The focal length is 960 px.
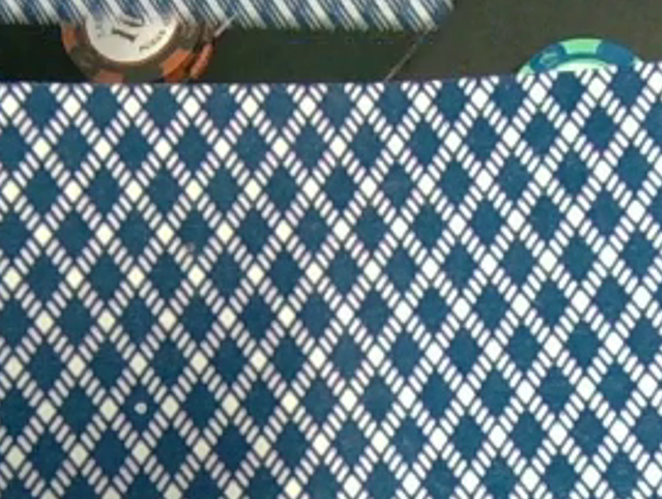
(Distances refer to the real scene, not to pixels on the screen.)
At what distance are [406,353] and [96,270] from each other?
0.024 metres

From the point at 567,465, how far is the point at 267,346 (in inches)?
0.94

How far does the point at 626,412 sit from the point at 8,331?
1.82 inches

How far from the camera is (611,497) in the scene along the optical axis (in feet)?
0.225

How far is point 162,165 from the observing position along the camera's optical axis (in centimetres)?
7.3

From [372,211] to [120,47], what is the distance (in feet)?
0.691

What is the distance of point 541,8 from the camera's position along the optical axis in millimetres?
267

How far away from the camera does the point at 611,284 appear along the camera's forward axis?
72 mm

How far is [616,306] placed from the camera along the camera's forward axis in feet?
0.234

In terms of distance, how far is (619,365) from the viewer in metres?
0.071

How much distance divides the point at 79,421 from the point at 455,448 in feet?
0.091

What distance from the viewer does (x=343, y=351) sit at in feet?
0.231

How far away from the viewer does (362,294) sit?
0.071 metres

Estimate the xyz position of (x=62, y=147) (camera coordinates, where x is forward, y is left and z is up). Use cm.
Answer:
(7.3, 2.0, 0.7)

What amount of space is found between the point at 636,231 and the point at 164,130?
3.6 cm

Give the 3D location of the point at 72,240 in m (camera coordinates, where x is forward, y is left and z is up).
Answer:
(0.072, 0.019, 0.000)

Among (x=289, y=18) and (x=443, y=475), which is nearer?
(x=443, y=475)

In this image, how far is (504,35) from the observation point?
0.875ft

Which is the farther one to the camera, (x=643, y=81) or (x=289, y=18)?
(x=289, y=18)

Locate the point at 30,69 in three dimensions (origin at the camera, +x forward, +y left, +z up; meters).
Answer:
(0.283, 0.085, 0.050)
